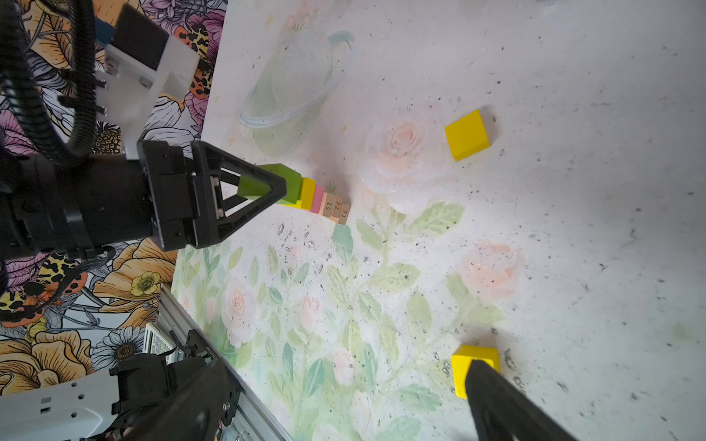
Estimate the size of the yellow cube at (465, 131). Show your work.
Real size ≈ 3.2 cm
Opposite edges: (459, 119), (475, 152)
Apparent size = √((475 − 459)² + (152 − 119)²) = 37 px
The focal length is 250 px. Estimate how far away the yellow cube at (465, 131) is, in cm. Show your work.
Depth = focal length × real size ÷ apparent size = 250 × 3.2 ÷ 37 = 21.6 cm
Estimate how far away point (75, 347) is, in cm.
54.5
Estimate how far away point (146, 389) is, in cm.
34.1
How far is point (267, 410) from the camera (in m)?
0.366
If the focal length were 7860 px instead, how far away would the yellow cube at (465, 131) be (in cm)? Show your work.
Depth = focal length × real size ÷ apparent size = 7860 × 3.2 ÷ 37 = 679.8 cm
